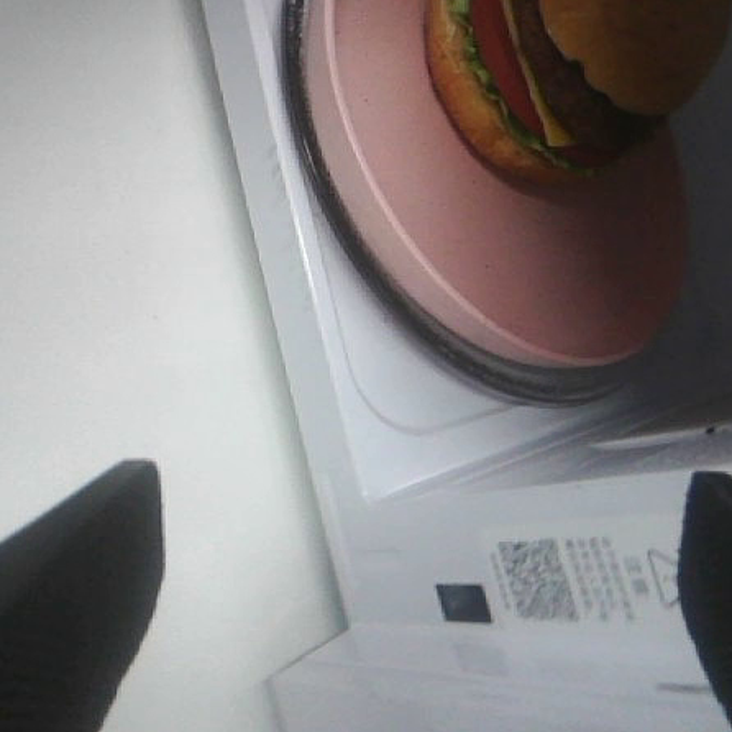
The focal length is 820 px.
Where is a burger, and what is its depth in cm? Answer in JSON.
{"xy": [567, 48], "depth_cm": 31.0}
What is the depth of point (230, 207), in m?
0.318
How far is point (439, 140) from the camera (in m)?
0.330
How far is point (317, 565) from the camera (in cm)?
29.7
